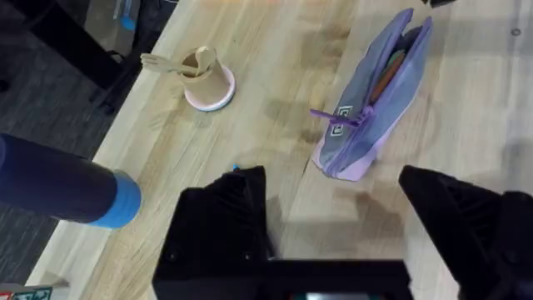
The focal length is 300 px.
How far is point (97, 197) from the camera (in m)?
0.353
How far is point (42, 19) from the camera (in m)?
1.122
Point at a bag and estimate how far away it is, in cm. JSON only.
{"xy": [380, 91], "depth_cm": 33.7}
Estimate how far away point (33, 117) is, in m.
1.662
